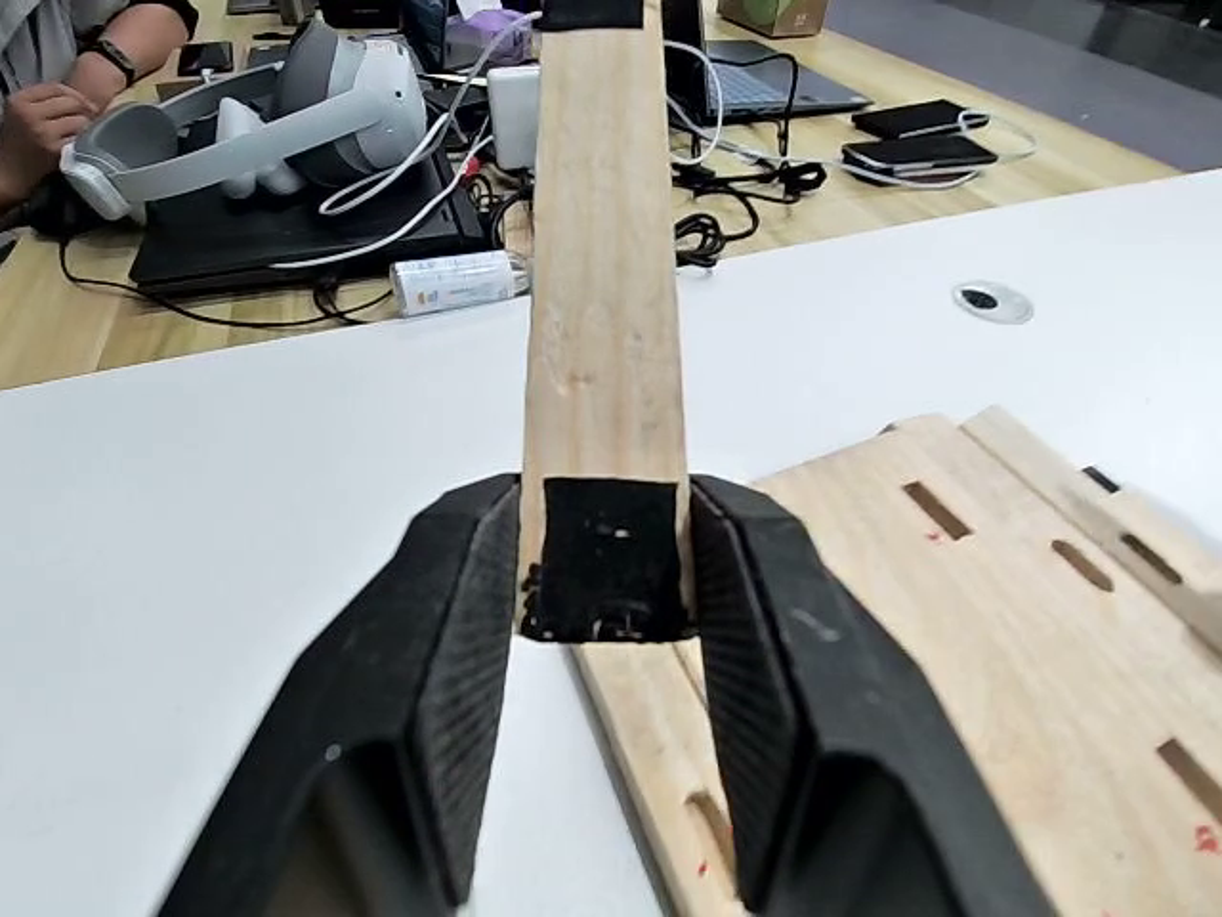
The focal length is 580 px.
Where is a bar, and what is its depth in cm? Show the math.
Position in the image: (608, 287)
Edge pixels: (532, 323), (679, 319)
Size in pixels = sqrt((679 - 532)^2 + (323 - 319)^2) = 147 px
Actual size ≈ 2.8 cm
Distance = focal length * actual size / size in pixels = 580 * 2.8 / 147 = 11.0 cm
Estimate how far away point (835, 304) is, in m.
0.457
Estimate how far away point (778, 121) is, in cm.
76.3
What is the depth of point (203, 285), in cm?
43.7
